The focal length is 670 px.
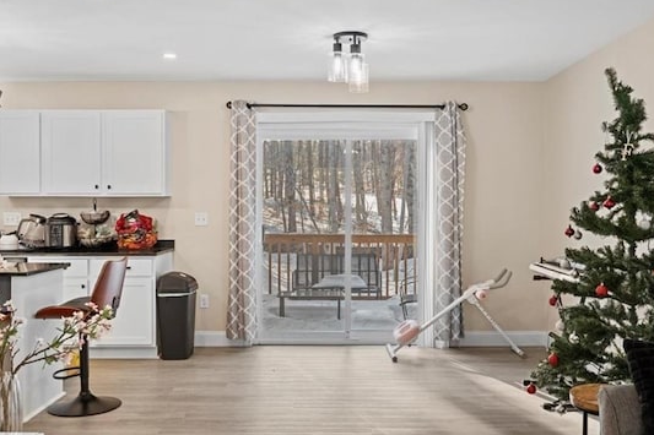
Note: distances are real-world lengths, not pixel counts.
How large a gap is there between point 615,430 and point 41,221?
210 inches

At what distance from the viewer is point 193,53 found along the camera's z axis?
529 centimetres

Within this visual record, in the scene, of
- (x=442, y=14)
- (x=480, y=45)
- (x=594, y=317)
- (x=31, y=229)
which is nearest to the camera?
(x=594, y=317)

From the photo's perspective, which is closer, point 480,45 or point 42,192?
point 480,45

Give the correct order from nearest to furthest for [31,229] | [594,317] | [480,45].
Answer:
1. [594,317]
2. [480,45]
3. [31,229]

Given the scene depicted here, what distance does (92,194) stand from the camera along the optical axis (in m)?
6.21

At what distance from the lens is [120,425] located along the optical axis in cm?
406

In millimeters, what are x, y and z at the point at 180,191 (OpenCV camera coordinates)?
(-1398, -246, 6434)

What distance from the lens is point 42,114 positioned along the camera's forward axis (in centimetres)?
620

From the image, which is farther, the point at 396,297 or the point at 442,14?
the point at 396,297

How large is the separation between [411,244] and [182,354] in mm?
2428

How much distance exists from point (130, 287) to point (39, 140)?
5.40ft

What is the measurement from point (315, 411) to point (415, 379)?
3.68ft

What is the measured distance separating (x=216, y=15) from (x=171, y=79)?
215cm

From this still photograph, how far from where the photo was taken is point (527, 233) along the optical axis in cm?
642

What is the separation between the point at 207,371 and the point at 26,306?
65.4 inches

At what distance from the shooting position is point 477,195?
6422mm

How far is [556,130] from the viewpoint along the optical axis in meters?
6.05

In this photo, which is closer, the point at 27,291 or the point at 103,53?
the point at 27,291

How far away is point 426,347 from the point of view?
6.35 m

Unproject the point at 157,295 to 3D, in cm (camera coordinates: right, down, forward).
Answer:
(-148, 69, 588)

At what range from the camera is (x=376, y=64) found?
5644mm

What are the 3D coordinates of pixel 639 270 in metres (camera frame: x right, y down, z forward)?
(1.50, 0.25, 3.19)
